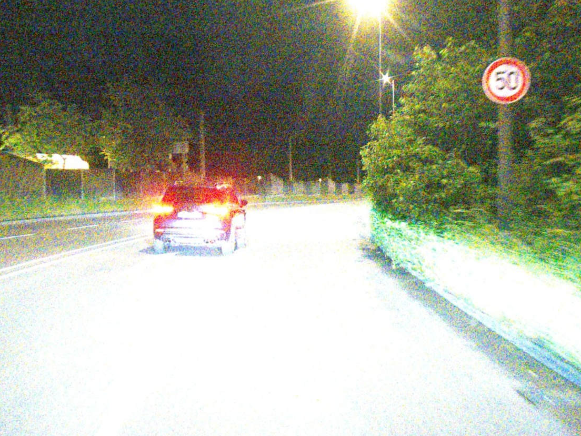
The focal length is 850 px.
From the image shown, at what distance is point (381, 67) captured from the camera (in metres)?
43.9

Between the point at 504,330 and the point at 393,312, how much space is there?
1.96 meters

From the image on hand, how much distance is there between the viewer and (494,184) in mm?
16038

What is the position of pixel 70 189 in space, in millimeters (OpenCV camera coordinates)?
(-11080, -1376, 42491)

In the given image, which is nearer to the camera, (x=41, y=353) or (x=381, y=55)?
(x=41, y=353)

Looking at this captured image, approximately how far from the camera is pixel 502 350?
8360mm

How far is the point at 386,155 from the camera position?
1821cm

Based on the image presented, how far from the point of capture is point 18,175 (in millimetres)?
37787

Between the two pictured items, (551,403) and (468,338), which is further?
(468,338)

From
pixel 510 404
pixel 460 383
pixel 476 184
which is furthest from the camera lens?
pixel 476 184

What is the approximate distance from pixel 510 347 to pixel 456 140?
10338 mm

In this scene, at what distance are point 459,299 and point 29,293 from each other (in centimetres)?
590

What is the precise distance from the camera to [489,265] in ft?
29.0

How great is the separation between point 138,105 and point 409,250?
120ft

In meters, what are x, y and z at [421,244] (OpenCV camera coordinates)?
(2.30, 0.44, 15.03)

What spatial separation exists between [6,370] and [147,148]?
43.8m

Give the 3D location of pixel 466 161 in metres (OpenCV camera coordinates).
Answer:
(3.49, -1.08, 16.96)

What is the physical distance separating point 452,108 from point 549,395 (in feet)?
31.5

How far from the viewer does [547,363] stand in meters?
7.69

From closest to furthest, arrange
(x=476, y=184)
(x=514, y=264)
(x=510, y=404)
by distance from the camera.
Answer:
(x=510, y=404) < (x=514, y=264) < (x=476, y=184)

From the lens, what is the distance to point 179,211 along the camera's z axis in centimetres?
1787

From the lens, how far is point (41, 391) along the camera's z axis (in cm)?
637

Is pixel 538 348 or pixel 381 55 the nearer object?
pixel 538 348
